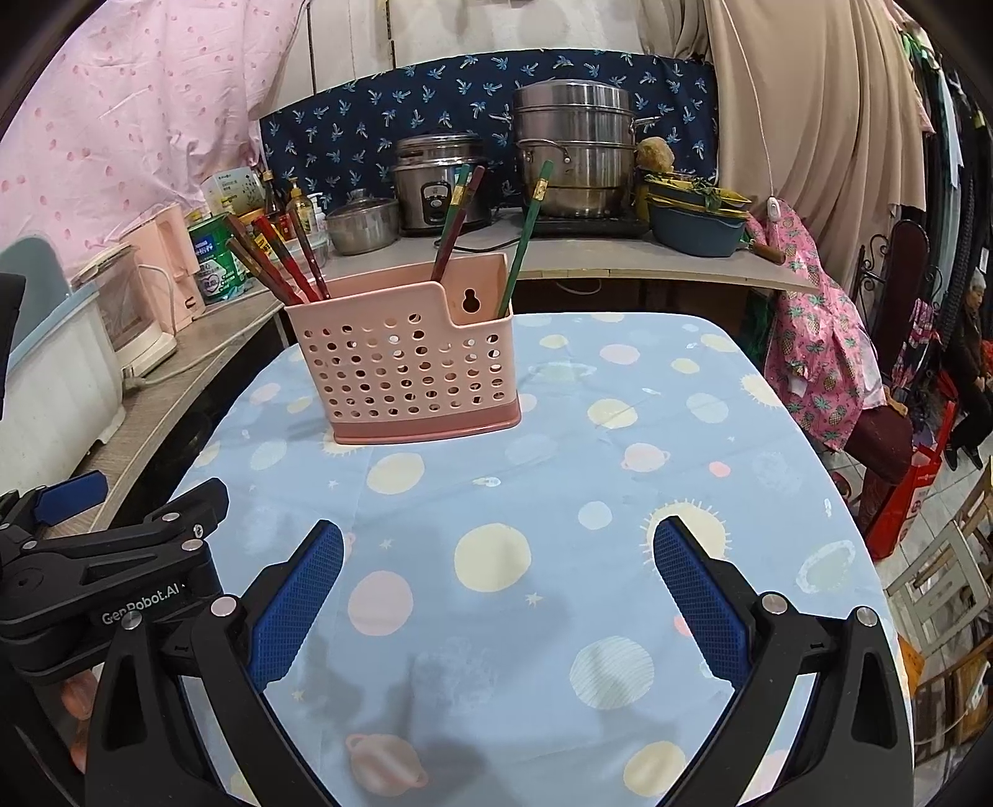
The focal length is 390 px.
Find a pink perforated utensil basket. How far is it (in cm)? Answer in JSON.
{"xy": [408, 357], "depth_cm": 29.8}
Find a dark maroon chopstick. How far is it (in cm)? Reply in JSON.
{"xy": [446, 244], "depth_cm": 27.9}
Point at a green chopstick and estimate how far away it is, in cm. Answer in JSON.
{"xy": [550, 166], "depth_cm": 27.1}
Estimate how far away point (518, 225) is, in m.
0.897
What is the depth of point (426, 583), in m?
0.236
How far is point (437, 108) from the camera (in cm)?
83.3
